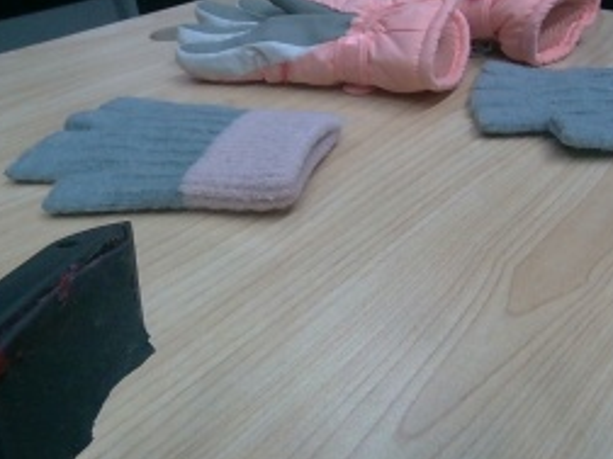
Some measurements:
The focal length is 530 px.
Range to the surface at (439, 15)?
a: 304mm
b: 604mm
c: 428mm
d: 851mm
a
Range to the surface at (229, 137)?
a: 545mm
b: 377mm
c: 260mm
c
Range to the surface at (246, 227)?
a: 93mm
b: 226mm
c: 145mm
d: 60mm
b
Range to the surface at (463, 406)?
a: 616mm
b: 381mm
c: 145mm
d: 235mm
c
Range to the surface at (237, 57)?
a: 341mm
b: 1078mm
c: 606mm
a
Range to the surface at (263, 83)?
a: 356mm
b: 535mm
a
